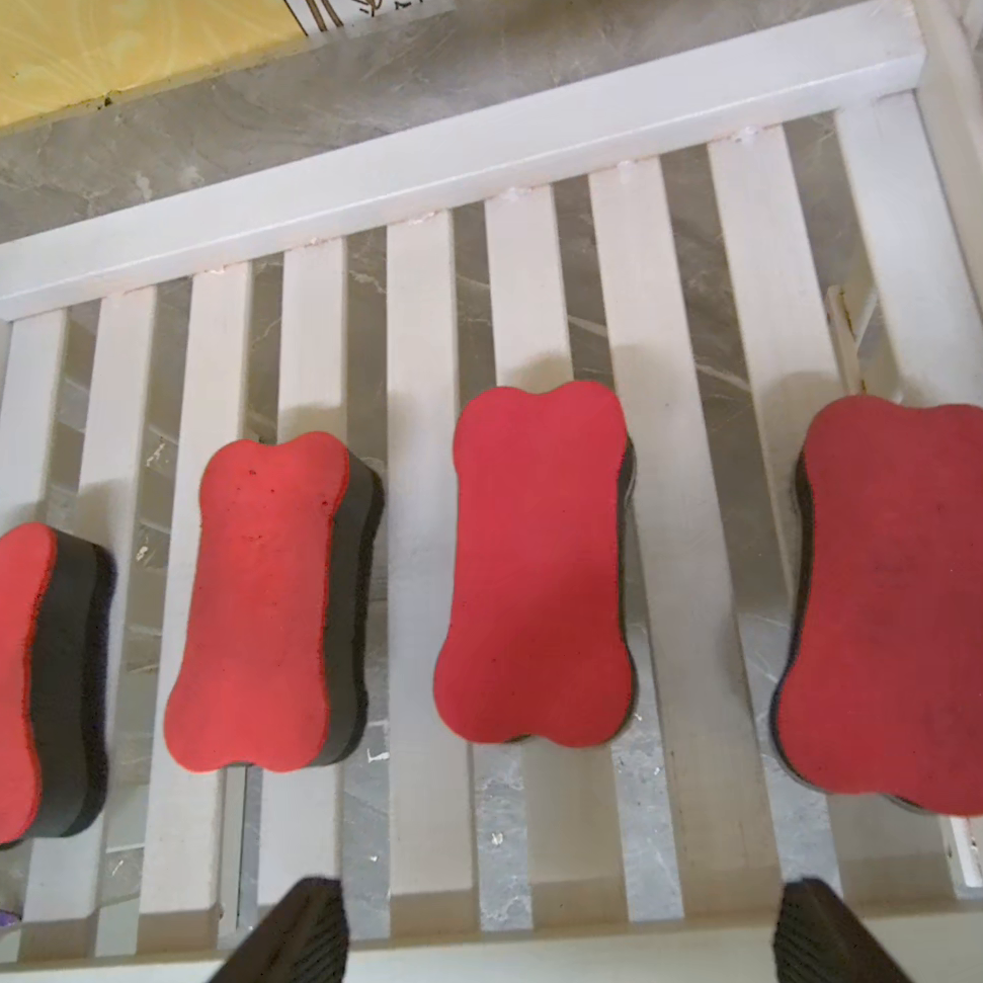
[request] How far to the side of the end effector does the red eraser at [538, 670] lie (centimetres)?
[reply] left: 0.3 cm
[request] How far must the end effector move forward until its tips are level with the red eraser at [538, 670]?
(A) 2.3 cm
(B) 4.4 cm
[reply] B
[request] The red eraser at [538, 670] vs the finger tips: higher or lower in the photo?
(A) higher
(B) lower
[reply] A
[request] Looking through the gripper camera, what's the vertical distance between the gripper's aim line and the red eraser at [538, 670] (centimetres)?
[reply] up: 0.6 cm
